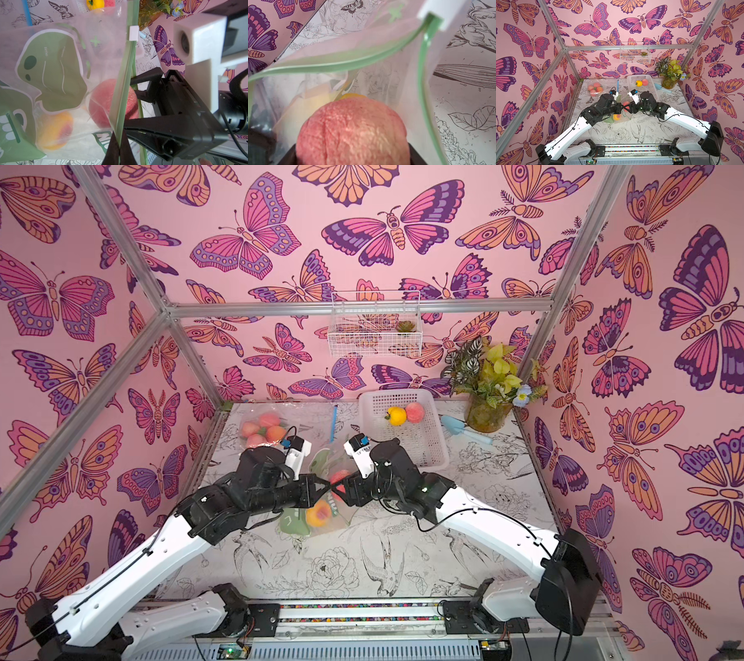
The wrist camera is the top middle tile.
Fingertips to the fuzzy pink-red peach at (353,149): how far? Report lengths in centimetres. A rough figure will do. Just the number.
3

